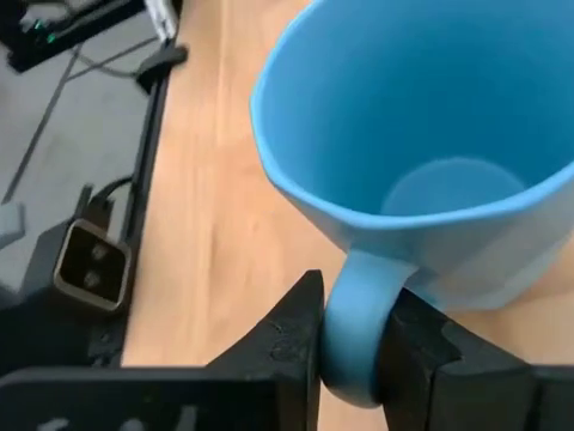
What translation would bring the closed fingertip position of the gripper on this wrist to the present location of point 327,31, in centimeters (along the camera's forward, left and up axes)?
(0.1, 0.6, 7.1)

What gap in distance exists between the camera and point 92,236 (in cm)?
23.5

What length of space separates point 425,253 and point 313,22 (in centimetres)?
7.2

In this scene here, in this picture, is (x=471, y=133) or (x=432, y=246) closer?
(x=432, y=246)

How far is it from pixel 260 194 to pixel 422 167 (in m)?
0.120

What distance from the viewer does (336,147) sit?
129 millimetres

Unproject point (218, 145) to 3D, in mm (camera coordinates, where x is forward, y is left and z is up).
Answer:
(295, 51, 53)

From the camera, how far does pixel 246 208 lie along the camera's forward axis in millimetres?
246

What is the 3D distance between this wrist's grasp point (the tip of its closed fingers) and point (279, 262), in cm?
10.7

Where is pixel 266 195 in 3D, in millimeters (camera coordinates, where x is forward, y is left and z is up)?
(245, 13, 12)

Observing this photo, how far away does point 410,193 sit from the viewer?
15.0 centimetres

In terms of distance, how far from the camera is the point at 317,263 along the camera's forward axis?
20.2 centimetres

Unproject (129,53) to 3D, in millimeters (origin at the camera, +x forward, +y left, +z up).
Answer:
(2101, 833, 863)

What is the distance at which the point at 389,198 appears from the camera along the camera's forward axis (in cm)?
15.3

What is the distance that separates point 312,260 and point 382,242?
13.2 centimetres

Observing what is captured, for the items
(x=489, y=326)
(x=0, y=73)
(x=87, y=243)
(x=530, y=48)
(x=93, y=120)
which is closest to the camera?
(x=530, y=48)

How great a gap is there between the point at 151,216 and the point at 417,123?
20.4 centimetres

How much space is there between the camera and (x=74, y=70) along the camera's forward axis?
2.448 meters

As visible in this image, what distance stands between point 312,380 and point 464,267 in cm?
4.3

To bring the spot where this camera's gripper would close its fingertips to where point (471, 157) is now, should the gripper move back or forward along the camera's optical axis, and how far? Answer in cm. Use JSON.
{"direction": "forward", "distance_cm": 3.4}

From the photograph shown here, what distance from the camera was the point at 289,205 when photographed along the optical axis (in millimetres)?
232

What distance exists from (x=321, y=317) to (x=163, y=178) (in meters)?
0.244

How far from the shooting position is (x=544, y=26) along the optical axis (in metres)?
0.092

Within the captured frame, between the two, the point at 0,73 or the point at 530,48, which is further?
the point at 0,73

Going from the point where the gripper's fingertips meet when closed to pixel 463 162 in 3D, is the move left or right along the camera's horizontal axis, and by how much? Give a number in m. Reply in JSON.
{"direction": "right", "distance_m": 0.051}

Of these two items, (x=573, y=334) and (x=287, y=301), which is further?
(x=573, y=334)

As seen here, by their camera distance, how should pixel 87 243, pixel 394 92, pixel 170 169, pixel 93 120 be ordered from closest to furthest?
pixel 394 92, pixel 87 243, pixel 170 169, pixel 93 120
